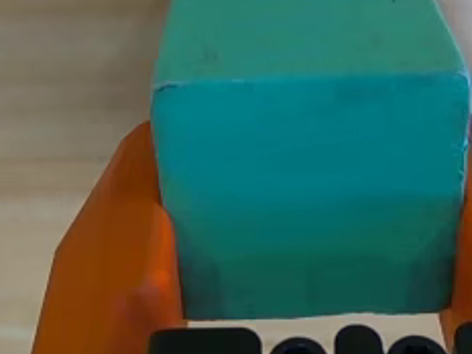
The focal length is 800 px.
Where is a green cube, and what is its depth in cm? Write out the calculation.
Pixel: (312, 90)
Opposite edges: (156, 145), (469, 134)
Size in the image = √((469 − 156)² + (145 − 134)²) = 313 px
True size ≈ 4.1 cm
Distance = focal length × true size ÷ size in the image = 800 × 4.1 ÷ 313 = 10.5 cm
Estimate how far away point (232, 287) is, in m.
0.118
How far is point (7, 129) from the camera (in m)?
0.153
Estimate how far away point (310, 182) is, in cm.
10.9
